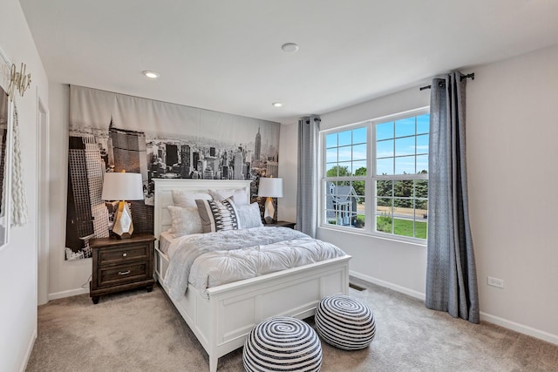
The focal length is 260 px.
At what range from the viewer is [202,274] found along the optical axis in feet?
6.51

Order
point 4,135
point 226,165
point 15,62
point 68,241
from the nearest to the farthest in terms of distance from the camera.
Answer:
point 4,135 < point 15,62 < point 68,241 < point 226,165

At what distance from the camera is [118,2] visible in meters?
1.66

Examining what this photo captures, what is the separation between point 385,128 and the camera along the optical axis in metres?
3.52

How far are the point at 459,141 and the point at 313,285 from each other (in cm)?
201

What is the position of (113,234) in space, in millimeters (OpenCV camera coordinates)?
(-2053, 607, 3260)

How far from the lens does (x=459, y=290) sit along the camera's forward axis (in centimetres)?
256

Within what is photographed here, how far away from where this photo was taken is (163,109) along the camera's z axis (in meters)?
3.65

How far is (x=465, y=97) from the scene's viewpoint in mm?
2646

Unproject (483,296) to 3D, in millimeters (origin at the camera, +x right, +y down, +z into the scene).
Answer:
(1985, 1075, 2547)

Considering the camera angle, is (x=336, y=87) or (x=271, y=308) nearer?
(x=271, y=308)

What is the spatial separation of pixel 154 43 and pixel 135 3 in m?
0.47

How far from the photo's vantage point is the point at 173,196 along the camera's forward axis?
356 cm

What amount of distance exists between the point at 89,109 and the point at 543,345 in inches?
199

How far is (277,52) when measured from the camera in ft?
7.48

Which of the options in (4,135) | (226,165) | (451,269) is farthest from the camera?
(226,165)

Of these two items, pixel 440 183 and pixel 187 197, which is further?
pixel 187 197

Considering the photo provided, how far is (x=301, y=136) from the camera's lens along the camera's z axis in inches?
176

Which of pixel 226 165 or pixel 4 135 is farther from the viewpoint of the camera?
pixel 226 165

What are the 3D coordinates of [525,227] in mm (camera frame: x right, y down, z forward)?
(2170, 369, 2311)

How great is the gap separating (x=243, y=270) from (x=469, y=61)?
2.77m

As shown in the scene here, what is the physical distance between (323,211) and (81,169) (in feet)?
11.0

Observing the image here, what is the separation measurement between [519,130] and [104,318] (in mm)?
4231
